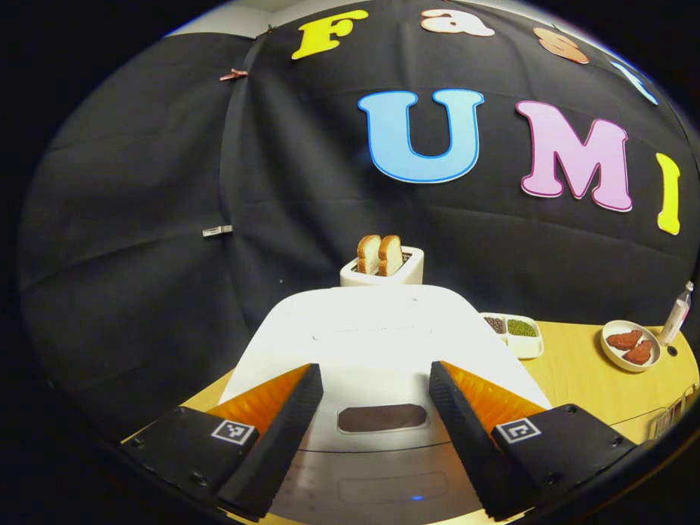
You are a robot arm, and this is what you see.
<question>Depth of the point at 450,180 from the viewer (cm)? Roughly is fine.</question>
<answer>approximately 52 cm</answer>
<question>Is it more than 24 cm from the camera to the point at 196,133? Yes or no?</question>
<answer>yes</answer>
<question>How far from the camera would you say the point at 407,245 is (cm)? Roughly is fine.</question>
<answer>approximately 63 cm</answer>
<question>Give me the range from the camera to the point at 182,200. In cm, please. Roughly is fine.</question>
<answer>approximately 62 cm</answer>
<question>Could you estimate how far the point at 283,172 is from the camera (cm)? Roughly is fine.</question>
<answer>approximately 69 cm</answer>
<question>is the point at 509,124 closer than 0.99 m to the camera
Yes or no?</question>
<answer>yes</answer>
